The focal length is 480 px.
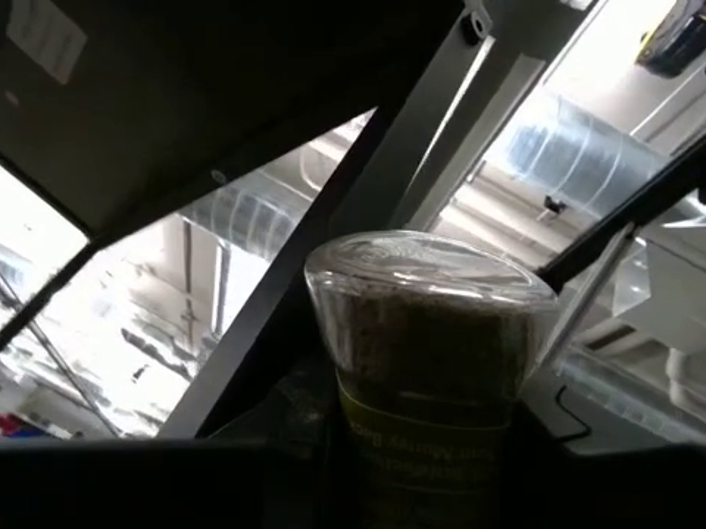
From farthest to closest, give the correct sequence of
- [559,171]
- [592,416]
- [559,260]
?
[559,171] → [559,260] → [592,416]

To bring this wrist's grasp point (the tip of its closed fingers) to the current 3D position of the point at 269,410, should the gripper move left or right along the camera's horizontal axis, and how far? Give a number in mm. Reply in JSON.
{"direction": "left", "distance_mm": 24}

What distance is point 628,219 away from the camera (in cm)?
68.9

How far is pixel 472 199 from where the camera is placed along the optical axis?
8.219ft

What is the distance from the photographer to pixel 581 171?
64.90 inches

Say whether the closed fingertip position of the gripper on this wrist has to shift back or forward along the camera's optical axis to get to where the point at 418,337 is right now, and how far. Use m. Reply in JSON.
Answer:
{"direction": "back", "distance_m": 0.042}

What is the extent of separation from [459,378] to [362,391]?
1.4cm

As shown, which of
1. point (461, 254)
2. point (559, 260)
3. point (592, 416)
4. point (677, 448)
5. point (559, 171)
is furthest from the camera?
point (559, 171)

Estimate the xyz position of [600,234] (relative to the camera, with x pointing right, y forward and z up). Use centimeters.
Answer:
(39.0, 73.9, 4.7)

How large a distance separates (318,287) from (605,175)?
71.64 inches

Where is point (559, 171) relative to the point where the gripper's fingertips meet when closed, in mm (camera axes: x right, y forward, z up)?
(723, 1568, 352)

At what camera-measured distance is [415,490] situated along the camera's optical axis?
0.068 m

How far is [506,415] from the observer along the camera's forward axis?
0.228 ft

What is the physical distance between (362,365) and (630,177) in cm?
185.2

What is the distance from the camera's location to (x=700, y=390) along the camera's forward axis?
237.7 cm

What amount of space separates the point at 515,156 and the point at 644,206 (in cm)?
112.0

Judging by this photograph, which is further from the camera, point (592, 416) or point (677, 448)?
point (592, 416)

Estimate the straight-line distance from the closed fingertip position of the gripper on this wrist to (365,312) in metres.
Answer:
0.043

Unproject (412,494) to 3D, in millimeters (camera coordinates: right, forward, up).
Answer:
(9, 68, -33)

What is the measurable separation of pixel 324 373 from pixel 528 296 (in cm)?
3.6

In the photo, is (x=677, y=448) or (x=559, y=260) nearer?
(x=677, y=448)

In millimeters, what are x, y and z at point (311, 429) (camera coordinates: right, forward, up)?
(-5, 61, -21)

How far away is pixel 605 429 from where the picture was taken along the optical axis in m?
0.060

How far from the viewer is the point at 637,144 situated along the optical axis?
5.342ft

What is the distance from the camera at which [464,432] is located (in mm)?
67

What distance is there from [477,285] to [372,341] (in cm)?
1.9

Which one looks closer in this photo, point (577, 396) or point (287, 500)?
point (287, 500)
